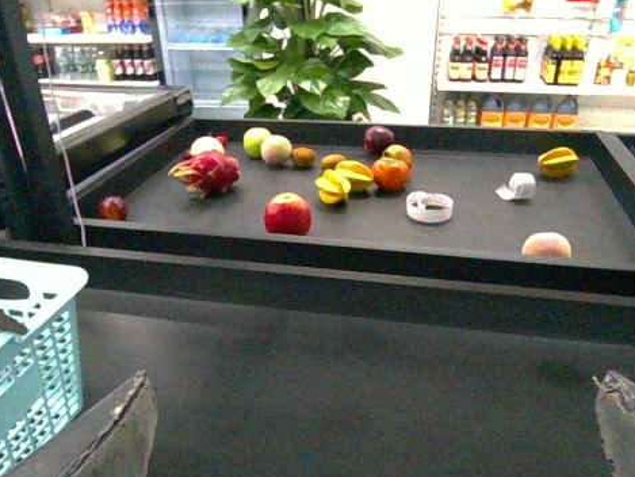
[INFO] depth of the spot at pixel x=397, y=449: 23.7 inches
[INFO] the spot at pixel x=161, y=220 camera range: 44.2 inches
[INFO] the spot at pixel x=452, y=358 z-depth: 29.0 inches
